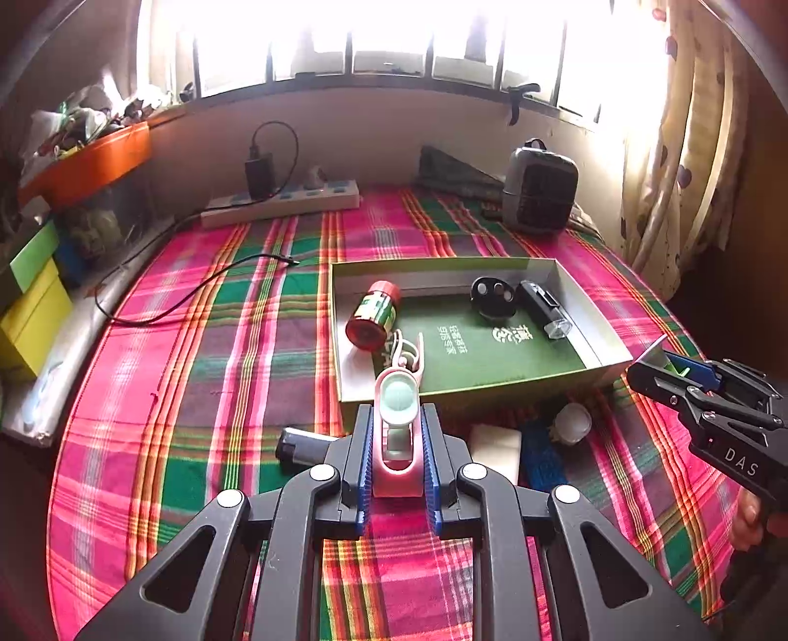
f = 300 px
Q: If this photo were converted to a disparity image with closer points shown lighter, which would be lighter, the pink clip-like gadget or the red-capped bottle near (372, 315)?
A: The pink clip-like gadget.
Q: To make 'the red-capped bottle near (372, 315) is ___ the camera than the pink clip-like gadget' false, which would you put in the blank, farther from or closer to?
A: Closer to.
